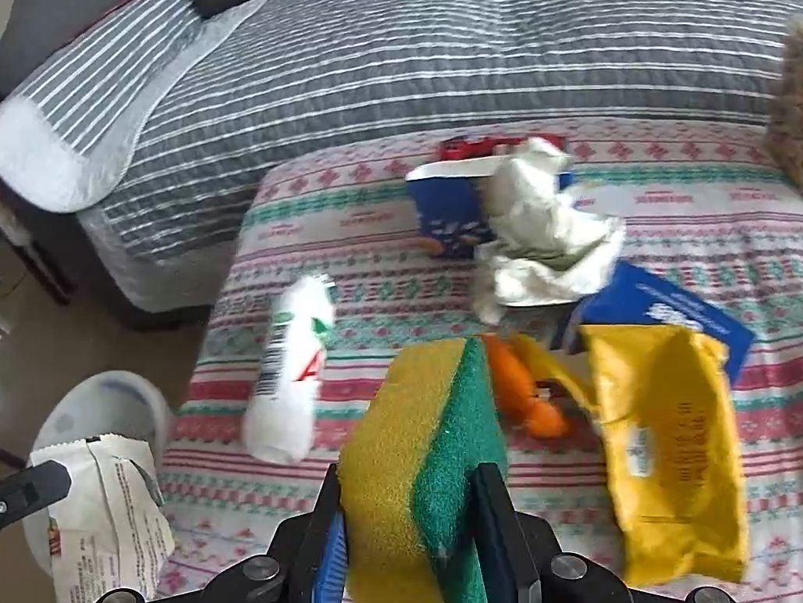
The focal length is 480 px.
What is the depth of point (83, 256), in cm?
63.6
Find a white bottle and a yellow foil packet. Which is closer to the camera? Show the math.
White bottle: at (279, 418), depth ~ 23.6 cm
Yellow foil packet: at (666, 407), depth ~ 19.5 cm
Comparison: 19.5 < 23.6
Answer: yellow foil packet
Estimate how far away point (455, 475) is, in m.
0.109
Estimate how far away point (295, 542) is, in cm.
8.8
